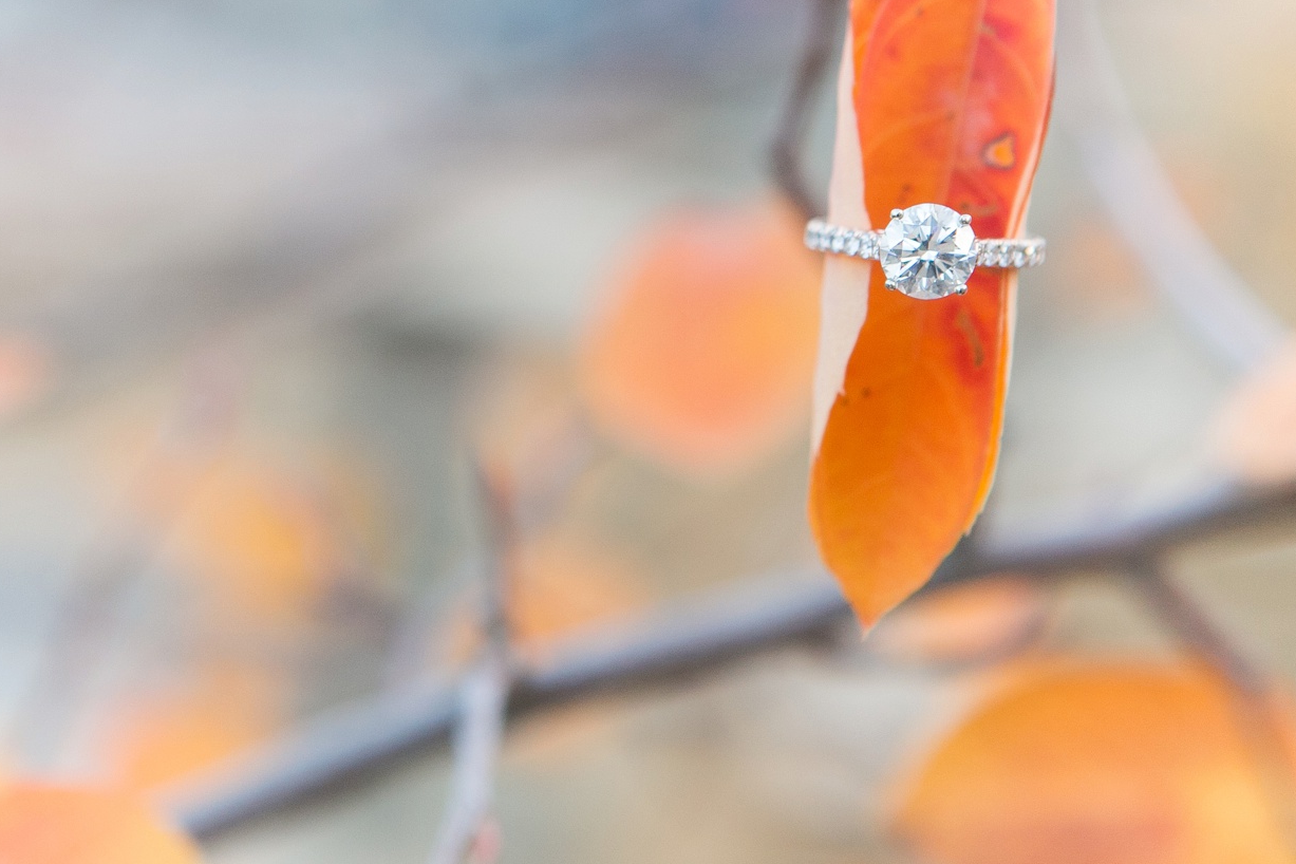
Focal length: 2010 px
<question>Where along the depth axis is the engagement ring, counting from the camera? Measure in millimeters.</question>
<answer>~146 millimetres</answer>
